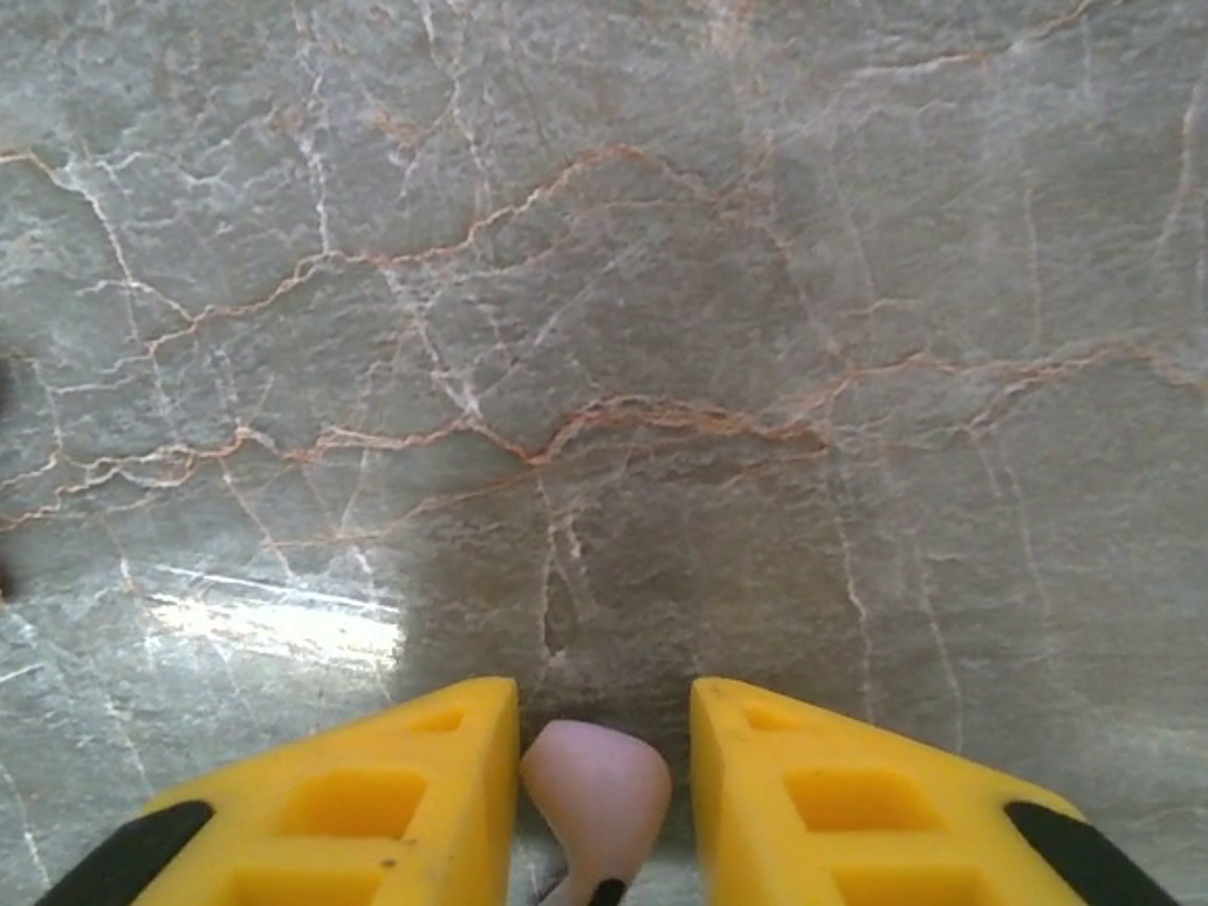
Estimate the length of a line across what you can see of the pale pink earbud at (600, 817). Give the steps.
Real size ≈ 1.2 cm
Edges: (545, 817), (664, 817)
Size in the image = 664 - 545 = 119 px
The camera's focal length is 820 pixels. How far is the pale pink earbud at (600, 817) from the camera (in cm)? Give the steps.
Depth = focal length · real size / size in the image = 820 · 1.2 / 119 = 8.3 cm
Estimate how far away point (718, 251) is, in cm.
8.4
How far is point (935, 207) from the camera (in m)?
0.081
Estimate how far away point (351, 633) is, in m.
0.094
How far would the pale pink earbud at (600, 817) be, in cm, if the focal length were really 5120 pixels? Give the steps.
Depth = focal length · real size / size in the image = 5120 · 1.2 / 119 = 51.6 cm
